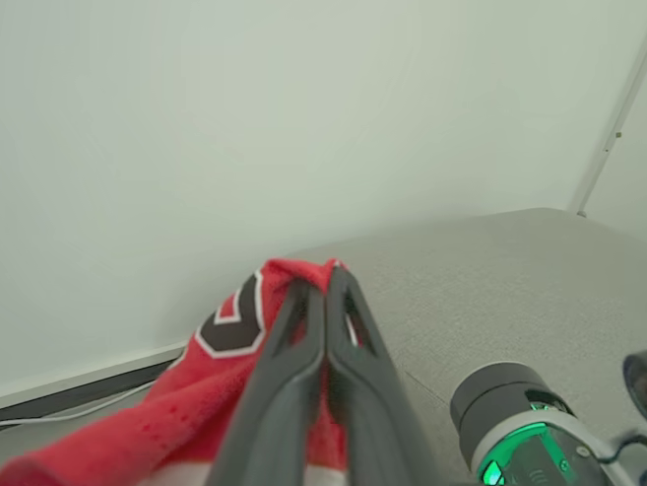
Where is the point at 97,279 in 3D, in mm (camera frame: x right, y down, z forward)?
(-316, 51, 664)

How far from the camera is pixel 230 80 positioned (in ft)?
2.222

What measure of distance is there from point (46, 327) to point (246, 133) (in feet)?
1.294

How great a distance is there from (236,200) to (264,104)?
0.546ft

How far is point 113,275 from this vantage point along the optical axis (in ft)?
2.235

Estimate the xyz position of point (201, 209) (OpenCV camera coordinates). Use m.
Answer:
(-0.188, -0.051, 0.739)

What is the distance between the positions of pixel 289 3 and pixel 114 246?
0.405 metres

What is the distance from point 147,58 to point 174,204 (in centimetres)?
20.7

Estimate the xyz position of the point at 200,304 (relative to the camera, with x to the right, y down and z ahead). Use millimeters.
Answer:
(-212, 105, 823)

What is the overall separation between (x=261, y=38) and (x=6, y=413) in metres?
0.628

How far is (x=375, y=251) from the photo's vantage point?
0.678 m

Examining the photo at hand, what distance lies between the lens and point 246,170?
763 millimetres

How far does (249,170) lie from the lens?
0.765 meters

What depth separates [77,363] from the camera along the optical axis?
69.7 centimetres

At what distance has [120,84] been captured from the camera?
1.882 feet

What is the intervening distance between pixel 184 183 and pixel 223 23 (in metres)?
0.223

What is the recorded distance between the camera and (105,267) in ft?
2.186

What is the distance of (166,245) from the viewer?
28.55 inches
